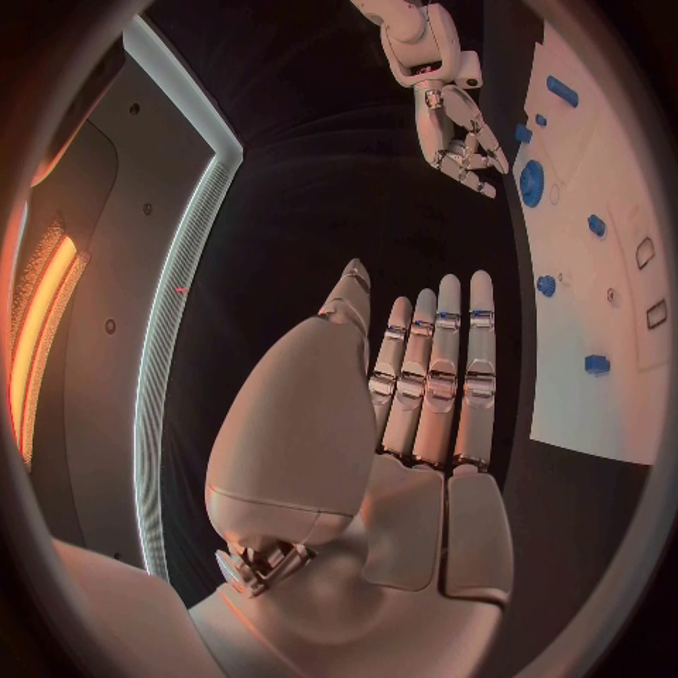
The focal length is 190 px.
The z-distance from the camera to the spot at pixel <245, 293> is 32.2 inches.
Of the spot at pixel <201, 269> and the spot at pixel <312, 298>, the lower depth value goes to the spot at pixel <312, 298>.
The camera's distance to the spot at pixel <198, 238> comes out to 42.5 inches.
